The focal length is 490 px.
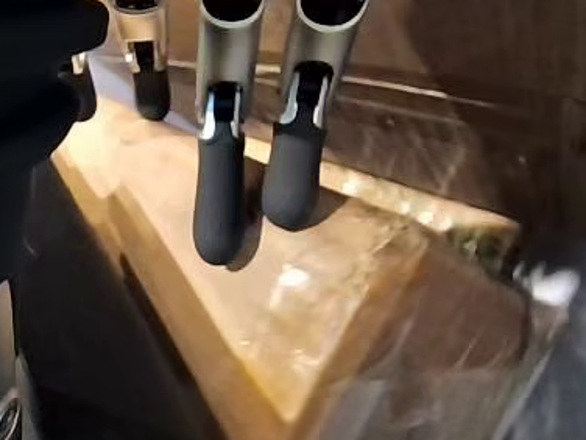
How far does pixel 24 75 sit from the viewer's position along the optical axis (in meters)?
0.063

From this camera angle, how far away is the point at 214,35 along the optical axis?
0.428ft

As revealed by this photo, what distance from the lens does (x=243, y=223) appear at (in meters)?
0.154

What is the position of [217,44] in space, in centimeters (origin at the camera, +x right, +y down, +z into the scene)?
(-2.1, -4.8, 13.2)

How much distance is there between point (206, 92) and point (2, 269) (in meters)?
0.082

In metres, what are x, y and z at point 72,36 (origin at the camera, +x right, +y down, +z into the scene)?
(-0.032, -0.027, 0.067)

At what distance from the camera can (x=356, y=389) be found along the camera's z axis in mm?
177

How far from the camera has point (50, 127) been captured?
0.233ft

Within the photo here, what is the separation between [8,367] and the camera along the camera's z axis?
0.095 meters

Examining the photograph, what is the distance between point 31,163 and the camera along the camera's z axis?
0.072m

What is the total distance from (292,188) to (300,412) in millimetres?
65

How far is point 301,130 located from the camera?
0.459 feet

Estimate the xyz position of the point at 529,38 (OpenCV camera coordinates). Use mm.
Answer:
(87, -69, 205)

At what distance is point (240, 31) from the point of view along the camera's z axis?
5.13 inches
